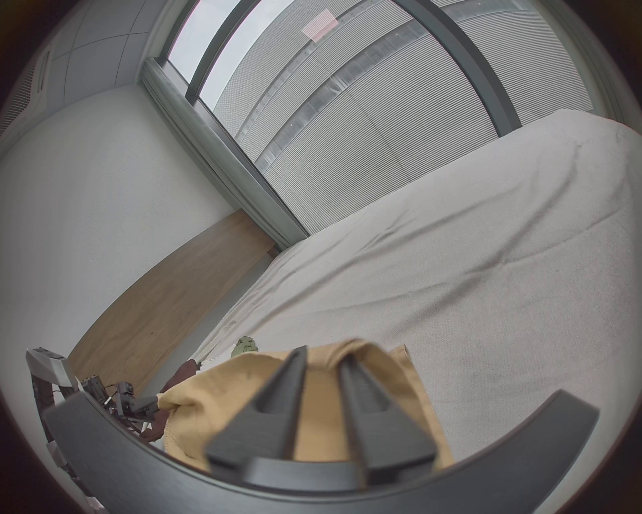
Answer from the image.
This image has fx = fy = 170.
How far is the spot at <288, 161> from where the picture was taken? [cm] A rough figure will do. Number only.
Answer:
101
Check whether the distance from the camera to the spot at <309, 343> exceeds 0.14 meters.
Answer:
yep
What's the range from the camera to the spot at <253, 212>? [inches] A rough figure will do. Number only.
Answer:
46
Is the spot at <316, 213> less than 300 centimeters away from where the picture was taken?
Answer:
yep
